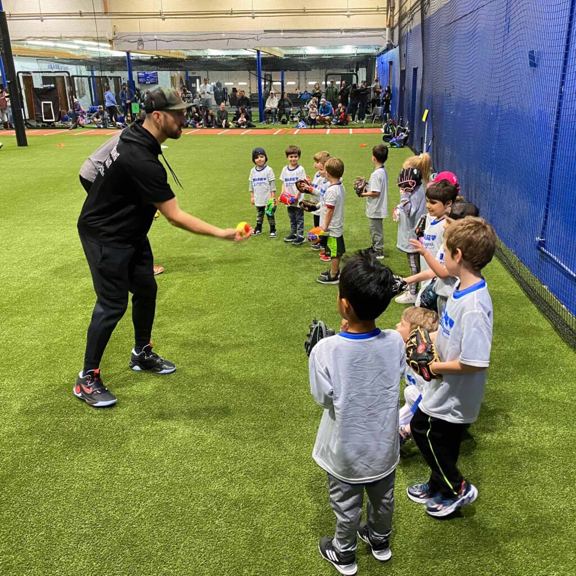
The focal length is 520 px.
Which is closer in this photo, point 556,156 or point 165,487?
point 165,487

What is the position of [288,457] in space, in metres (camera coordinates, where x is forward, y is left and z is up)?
(3.32, -0.01, -1.09)

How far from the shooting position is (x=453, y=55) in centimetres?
1080

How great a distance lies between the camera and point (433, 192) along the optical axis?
3.95 m

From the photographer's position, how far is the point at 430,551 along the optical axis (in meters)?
2.63

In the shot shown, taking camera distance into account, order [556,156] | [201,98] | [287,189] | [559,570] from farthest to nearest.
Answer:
[201,98], [287,189], [556,156], [559,570]

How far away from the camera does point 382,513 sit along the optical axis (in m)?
2.42

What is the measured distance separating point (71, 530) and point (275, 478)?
3.81 feet

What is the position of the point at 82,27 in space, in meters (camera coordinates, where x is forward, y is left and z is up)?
(31.94, 12.74, 16.12)

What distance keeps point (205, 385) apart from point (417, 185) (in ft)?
9.83

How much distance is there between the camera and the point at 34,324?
5.25m

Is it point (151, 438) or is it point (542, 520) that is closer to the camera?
point (542, 520)

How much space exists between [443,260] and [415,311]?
14.1 inches

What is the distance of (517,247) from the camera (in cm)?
684

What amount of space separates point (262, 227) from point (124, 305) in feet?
16.9

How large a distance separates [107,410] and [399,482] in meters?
2.17

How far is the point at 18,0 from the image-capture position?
31.5 metres

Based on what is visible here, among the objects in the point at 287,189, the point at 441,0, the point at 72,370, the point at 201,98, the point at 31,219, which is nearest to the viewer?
the point at 72,370

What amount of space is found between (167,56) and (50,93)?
7.88 meters

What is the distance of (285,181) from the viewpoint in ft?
24.3

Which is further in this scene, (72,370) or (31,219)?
(31,219)

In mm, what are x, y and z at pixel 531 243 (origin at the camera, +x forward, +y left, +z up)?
(6305, -2982, 547)

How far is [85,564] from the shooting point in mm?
2574
